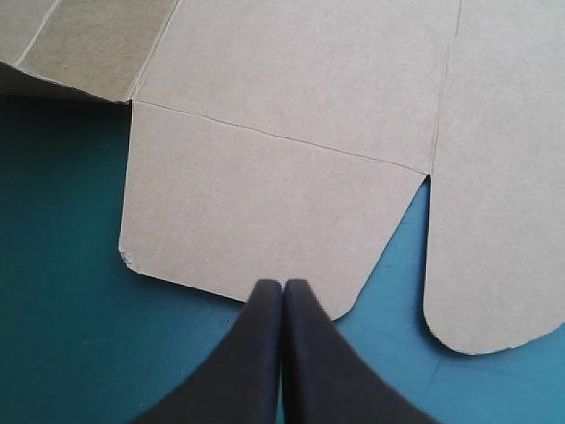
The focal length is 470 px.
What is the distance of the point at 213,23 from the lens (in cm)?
32.9

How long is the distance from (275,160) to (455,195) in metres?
0.105

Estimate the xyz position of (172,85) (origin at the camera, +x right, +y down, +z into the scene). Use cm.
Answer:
(-7.2, -8.3, 30.6)

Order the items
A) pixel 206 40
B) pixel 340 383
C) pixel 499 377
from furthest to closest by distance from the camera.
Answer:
pixel 206 40 > pixel 499 377 > pixel 340 383

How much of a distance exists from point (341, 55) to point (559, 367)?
21.7cm

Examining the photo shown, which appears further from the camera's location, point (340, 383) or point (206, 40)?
point (206, 40)

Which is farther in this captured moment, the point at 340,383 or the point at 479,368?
the point at 479,368

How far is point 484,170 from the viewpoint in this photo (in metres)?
0.275

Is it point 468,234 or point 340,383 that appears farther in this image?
point 468,234

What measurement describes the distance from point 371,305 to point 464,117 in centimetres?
13.0

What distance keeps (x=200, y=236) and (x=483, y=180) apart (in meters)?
0.163

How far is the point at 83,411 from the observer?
23.7cm

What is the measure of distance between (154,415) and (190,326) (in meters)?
0.190

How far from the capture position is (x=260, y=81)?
308 mm

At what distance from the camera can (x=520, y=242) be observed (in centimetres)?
25.8

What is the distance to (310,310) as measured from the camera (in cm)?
10.2

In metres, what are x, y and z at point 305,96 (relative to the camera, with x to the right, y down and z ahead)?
(0.015, -0.074, 0.302)

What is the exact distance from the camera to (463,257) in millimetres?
256

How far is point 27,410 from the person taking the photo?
239mm

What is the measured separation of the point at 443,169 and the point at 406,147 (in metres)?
0.024

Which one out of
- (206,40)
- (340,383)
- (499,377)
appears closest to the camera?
(340,383)

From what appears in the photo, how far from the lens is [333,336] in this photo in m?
0.092

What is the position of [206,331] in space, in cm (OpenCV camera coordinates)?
(-3.9, 6.1, 24.9)
